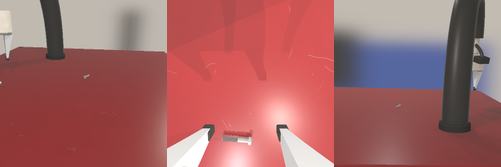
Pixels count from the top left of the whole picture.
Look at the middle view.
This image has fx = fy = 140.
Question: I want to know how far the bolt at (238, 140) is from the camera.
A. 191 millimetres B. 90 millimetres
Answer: A. 191 millimetres

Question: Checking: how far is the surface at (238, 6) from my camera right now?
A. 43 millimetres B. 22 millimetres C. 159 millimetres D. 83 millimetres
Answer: C. 159 millimetres

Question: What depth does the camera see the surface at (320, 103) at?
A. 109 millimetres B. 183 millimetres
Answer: B. 183 millimetres

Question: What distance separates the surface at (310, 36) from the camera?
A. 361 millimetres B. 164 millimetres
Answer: B. 164 millimetres

